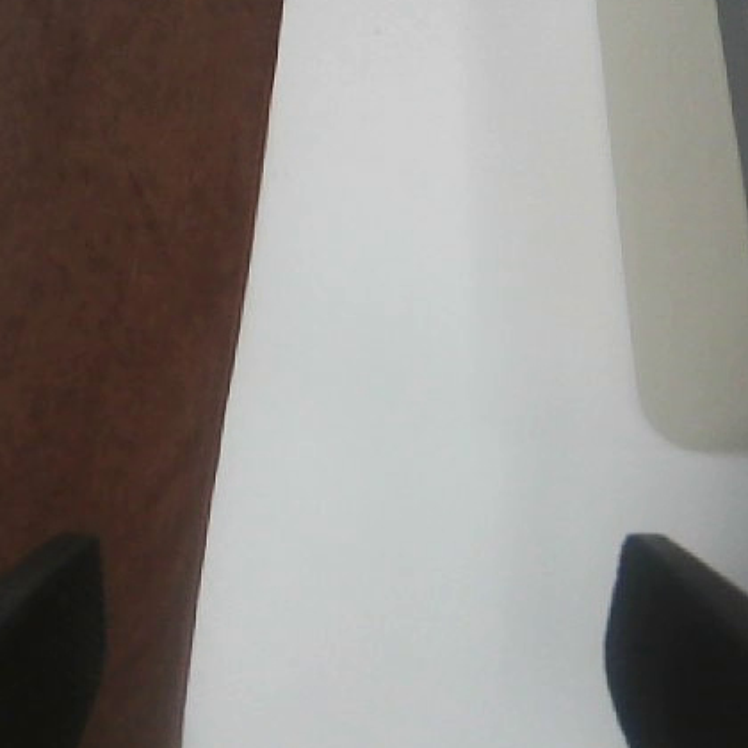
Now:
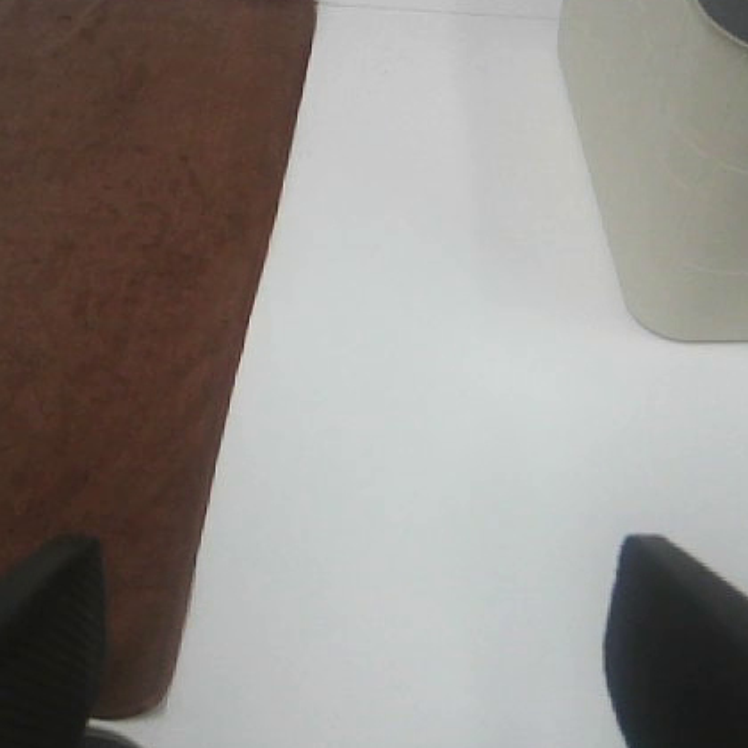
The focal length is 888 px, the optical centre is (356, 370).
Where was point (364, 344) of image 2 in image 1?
[348, 457]
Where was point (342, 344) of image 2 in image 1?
[325, 458]
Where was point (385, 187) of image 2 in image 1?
[373, 227]
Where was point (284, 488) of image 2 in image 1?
[267, 645]
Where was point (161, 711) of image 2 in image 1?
out of view
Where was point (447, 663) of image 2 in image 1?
out of view
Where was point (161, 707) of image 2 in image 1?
out of view
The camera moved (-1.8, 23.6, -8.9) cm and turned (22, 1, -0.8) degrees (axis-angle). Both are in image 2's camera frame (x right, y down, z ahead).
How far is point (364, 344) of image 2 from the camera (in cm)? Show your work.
In image 1: (348, 457)
Lens distortion: small
Corrected for the turn = (348, 457) rotated by (-22, -1, 0.8) degrees = (326, 834)
Shift in y = 834 - 344 = 490 px
Pixels from centre = 834 - 370 = 464 px
Depth = (focal length · move down - pixels from centre · move ahead) / shift = (888 · 23.6 - 464 · (-8.9)) / 490 = (20956.8 - (-4129.6)) / 490 = 25086.4 / 490 = 51.2 cm
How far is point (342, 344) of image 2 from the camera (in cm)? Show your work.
In image 1: (325, 458)
Lens distortion: small
Corrected for the turn = (325, 458) rotated by (-22, -1, 0.8) degrees = (300, 835)
Shift in y = 835 - 344 = 491 px
Pixels from centre = 835 - 370 = 465 px
Depth = (focal length · move down - pixels from centre · move ahead) / shift = (888 · 23.6 - 465 · (-8.9)) / 491 = (20956.8 - (-4138.5)) / 491 = 25095.3 / 491 = 51.1 cm
